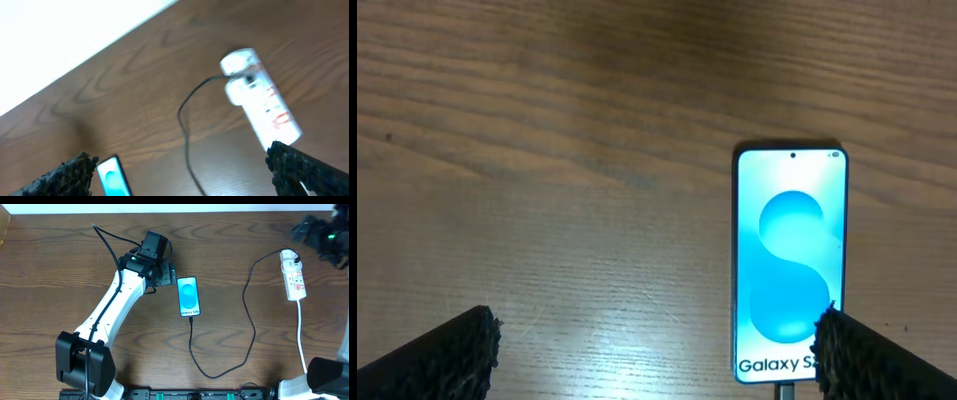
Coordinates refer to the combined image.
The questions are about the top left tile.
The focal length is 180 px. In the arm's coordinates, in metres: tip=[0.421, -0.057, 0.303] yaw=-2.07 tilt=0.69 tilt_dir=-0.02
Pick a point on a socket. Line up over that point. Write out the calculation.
Socket: at (264, 103)
Going straight down, the gripper lands at: (224, 137)
Error right in the image ≈ 0.079 m
Error up in the image ≈ 0.066 m
Image right, in the arm's axes = (cos(yaw), sin(yaw)) = (cos(-2.07), sin(-2.07)) = (-0.479, -0.878)
Image up, in the arm's axes = (-sin(yaw), cos(yaw)) = (0.878, -0.479)
Move = error right × image right + error up × image up = 0.079 × (-0.479, -0.878) + 0.066 × (0.878, -0.479) = (0.020, -0.101) m
Target = tip + move = (0.421, -0.057) + (0.020, -0.101) = (0.441, -0.158) m
Length of the move = √(0.020² + (-0.101)²) = 0.103 m
Already lined up (within 0.02 m)? 0.103 ≥ 0.02, so no
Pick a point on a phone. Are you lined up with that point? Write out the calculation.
Phone: at (111, 178)
Going straight down, the gripper lands at: (224, 137)
Error right in the image ≈ -0.293 m
Error up in the image ≈ -0.116 m
Image right, in the arm's axes = (cos(yaw), sin(yaw)) = (cos(-2.07), sin(-2.07)) = (-0.479, -0.878)
Image up, in the arm's axes = (-sin(yaw), cos(yaw)) = (0.878, -0.479)
Move = error right × image right + error up × image up = -0.293 × (-0.479, -0.878) + (-0.116) × (0.878, -0.479) = (0.038, 0.313) m
Target = tip + move = (0.421, -0.057) + (0.038, 0.313) = (0.459, 0.256) m
Length of the move = √(0.038² + 0.313²) = 0.315 m
Lined up (within 0.02 m)? 0.315 ≥ 0.02, so no
